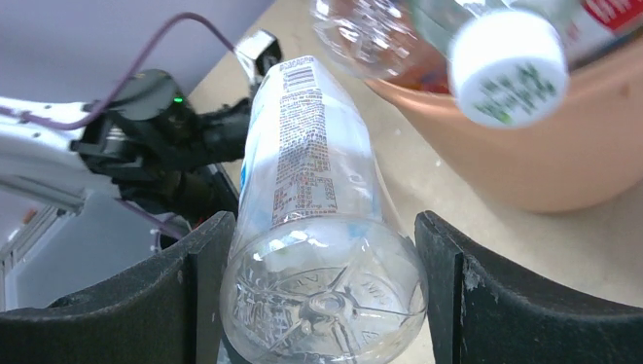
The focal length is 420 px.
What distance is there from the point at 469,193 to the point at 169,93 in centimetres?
31.6

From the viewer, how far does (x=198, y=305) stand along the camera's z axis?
10.5 centimetres

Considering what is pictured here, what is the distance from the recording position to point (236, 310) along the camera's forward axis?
119 mm

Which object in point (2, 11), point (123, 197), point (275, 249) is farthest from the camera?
point (2, 11)

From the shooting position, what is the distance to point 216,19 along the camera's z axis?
76.6 cm

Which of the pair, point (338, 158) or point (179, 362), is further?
point (338, 158)

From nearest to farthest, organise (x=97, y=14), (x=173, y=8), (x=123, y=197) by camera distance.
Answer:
(x=123, y=197) → (x=97, y=14) → (x=173, y=8)

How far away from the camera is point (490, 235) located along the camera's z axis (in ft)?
1.378

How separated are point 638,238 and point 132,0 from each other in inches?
29.55

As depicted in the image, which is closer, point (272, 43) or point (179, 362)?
point (179, 362)

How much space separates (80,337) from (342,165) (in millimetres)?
99

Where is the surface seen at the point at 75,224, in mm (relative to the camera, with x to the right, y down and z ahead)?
(-498, 85, 857)

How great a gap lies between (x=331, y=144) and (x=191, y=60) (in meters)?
0.724

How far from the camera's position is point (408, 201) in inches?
18.97

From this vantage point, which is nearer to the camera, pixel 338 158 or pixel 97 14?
pixel 338 158

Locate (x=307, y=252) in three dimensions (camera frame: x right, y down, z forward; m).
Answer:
(-0.004, 0.019, 0.115)

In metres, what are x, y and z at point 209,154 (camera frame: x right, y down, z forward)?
(-0.119, -0.030, 0.450)

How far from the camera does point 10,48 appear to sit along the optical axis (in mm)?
642

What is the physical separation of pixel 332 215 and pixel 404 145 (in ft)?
1.335

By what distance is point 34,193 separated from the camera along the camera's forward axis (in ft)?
2.530

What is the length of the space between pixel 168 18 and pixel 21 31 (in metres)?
0.218

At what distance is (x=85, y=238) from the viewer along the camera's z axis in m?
0.817

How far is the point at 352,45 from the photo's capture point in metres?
0.237
